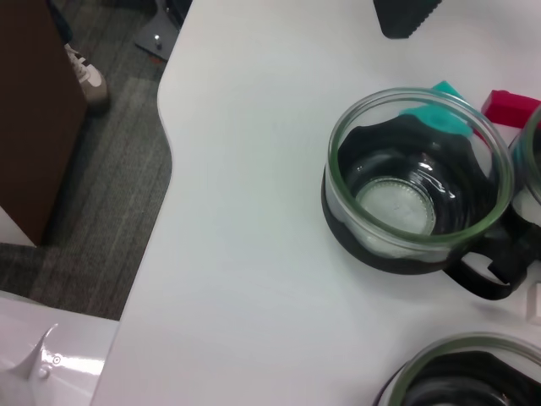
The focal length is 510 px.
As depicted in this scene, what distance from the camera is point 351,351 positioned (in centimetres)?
22.5

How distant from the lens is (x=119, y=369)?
0.222 meters

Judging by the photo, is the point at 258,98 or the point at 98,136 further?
the point at 98,136

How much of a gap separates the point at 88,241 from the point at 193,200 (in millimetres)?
696

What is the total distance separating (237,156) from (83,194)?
742 millimetres

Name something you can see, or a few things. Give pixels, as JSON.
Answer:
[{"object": "shoe", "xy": [85, 76]}]

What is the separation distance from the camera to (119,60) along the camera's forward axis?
1072 millimetres

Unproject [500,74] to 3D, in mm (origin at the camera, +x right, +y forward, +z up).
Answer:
(131, 301, 76)

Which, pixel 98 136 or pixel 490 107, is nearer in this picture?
pixel 490 107

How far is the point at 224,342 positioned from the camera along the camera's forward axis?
226 mm

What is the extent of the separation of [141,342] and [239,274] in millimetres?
52

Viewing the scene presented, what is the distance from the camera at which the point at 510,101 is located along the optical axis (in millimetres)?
272

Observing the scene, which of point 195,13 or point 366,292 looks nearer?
point 366,292

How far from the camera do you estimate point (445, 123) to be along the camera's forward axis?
237 mm

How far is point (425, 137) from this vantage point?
0.242 meters

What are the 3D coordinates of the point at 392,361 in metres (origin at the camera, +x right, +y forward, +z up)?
(0.050, 0.223, -0.068)

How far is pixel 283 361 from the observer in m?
0.222

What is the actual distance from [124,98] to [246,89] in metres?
0.800
